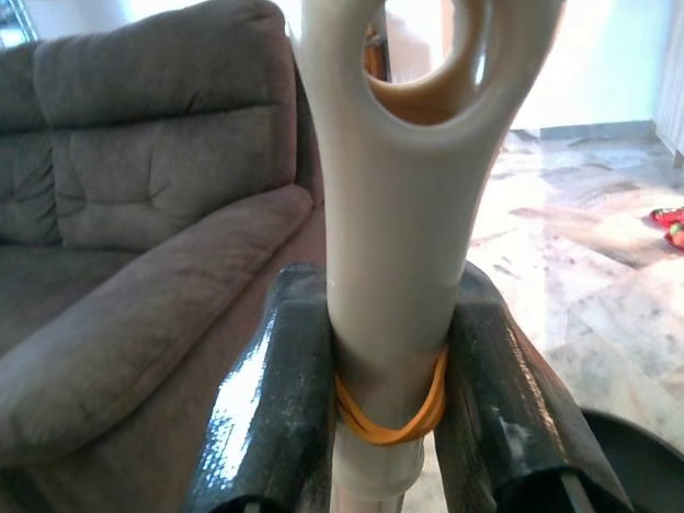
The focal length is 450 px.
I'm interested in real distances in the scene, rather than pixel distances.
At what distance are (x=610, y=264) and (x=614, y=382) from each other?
1.851 feet

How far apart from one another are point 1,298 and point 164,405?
1.993 feet

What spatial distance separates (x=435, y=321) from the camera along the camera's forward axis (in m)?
0.067

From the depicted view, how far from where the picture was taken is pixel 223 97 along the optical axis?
0.940 meters

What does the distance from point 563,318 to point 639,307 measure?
0.221 meters

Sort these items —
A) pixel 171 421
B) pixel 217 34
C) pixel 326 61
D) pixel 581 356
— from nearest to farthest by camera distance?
pixel 326 61 < pixel 171 421 < pixel 217 34 < pixel 581 356

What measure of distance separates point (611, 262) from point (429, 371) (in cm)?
170.2

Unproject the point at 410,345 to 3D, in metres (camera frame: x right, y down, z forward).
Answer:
(0.010, 0.013, 0.068)

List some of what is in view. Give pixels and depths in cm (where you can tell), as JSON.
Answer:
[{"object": "orange rubber band", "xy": [392, 434]}, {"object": "cream broom handle", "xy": [390, 266], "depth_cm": 6.1}]

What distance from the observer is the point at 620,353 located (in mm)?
1156

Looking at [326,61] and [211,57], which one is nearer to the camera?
[326,61]

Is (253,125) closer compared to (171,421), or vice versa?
(171,421)

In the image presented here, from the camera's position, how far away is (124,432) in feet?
1.845

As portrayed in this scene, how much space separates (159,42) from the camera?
37.14 inches

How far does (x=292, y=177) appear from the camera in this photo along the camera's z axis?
3.322 ft

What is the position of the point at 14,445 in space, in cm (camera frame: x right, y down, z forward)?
(-36.4, 21.0, 50.4)

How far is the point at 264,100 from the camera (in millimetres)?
937

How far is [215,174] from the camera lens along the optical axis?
3.150ft
